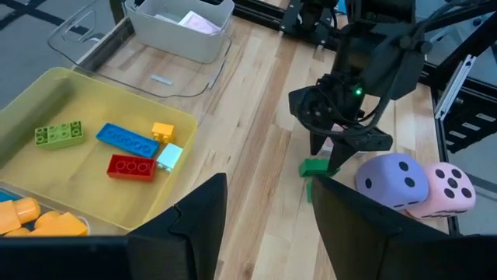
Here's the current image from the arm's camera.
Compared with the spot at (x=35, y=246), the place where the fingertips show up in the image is higher.
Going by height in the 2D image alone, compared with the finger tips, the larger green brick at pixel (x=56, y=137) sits higher.
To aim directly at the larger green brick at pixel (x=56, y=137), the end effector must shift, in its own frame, down.
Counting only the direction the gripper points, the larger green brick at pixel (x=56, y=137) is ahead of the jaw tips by 10.6 inches.
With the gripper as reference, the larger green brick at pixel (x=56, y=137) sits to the left.
